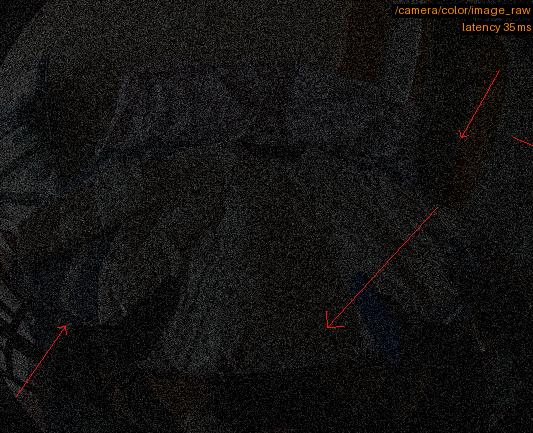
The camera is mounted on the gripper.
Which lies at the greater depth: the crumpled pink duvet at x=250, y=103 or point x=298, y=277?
the crumpled pink duvet at x=250, y=103

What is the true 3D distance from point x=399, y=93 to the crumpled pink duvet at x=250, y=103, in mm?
658 mm

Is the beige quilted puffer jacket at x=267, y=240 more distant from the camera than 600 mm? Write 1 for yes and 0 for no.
0

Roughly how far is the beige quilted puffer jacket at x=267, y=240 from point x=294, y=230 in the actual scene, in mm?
70 mm

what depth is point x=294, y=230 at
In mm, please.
306 mm

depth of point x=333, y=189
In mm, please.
438 mm

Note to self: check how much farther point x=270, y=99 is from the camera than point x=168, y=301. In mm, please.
473 mm

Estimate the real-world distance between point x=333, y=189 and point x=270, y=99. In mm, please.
355 mm

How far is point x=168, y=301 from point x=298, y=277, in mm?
164 mm

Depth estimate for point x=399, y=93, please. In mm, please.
630 mm

